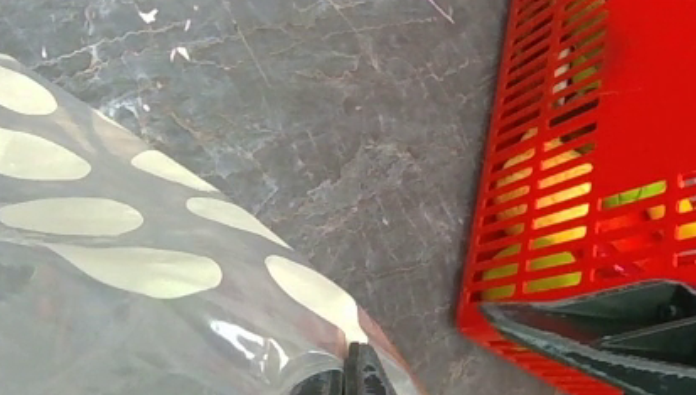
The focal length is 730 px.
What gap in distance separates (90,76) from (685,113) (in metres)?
0.30

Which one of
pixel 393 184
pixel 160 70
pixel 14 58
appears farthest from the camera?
pixel 393 184

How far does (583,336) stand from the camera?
22.8 centimetres

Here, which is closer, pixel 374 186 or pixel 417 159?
pixel 374 186

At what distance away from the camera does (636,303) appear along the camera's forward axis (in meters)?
0.25

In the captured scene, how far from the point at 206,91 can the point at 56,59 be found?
0.262 feet

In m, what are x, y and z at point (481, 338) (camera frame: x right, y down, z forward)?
(0.086, 0.091, 0.462)

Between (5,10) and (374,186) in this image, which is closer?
(5,10)

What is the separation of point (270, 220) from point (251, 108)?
0.07m

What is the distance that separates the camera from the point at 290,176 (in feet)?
1.40

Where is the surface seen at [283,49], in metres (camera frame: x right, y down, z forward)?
(-0.038, -0.088, 0.450)

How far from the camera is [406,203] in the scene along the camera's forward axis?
19.02 inches

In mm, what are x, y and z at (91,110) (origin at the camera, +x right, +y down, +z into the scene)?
(-122, -41, 353)

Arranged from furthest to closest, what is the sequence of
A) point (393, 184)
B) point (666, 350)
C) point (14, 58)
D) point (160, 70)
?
point (393, 184) > point (160, 70) > point (14, 58) > point (666, 350)

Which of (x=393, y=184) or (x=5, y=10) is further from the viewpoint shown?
(x=393, y=184)

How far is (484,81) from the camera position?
572 mm

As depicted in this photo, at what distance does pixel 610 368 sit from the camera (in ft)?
0.70

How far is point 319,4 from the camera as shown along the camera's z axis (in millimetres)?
478

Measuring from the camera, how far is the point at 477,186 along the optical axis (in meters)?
0.53

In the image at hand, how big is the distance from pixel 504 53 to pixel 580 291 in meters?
0.25

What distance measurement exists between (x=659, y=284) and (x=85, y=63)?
279mm

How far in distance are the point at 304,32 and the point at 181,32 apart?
88 millimetres

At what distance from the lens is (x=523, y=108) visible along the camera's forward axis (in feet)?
1.72
